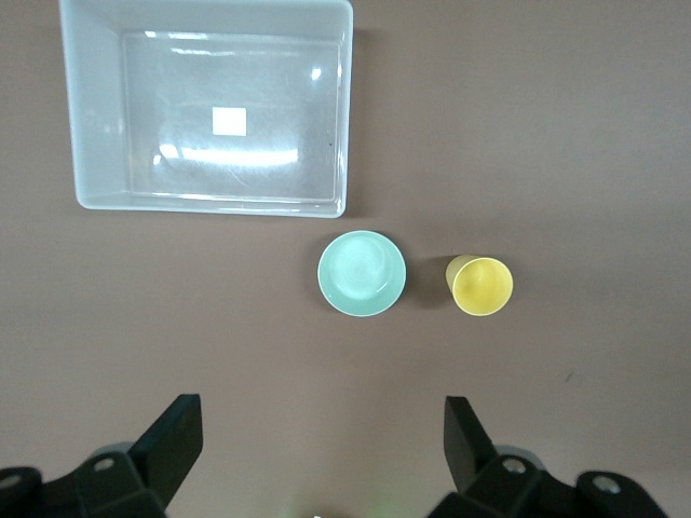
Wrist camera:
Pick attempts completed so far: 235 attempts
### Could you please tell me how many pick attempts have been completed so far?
So far, 235 pick attempts have been completed.

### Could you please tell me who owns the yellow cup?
I can't tell from the photo.

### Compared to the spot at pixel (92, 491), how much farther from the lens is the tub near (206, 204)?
That's about 484mm.

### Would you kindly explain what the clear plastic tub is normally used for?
It is normally used for storing or carrying things.

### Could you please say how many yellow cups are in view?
Just one.

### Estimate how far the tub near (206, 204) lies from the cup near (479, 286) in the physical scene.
Straight line: 395mm.

